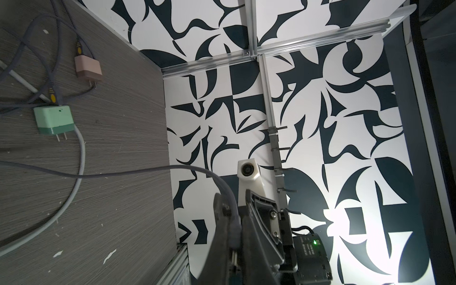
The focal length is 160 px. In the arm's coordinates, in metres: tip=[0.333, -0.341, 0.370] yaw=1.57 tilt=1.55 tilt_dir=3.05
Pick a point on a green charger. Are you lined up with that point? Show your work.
Green charger: at (53, 117)
Spot straight below the gripper: left of the picture
Gap right in the picture ≈ -0.040 m (as if seen from straight overhead; perspective puts the point's pixel right of the landing spot)
Gap up in the picture ≈ 0.197 m
Picture right, in the arm's axes = (cos(yaw), sin(yaw)) = (cos(1.57), sin(1.57)) = (0.001, 1.000)
Picture up, in the arm's axes = (-sin(yaw), cos(yaw)) = (-1.000, 0.001)
Move = gap right × picture right + gap up × picture up = -0.040 × (0.001, 1.000) + 0.197 × (-1.000, 0.001) = (-0.197, -0.040) m
Goal = tip + move = (0.333, -0.341) + (-0.197, -0.040) = (0.136, -0.381) m
Length of the move = √((-0.197)² + (-0.040)²) = 0.201 m
Lined up (within 0.02 m)? 0.201 ≥ 0.02, so no
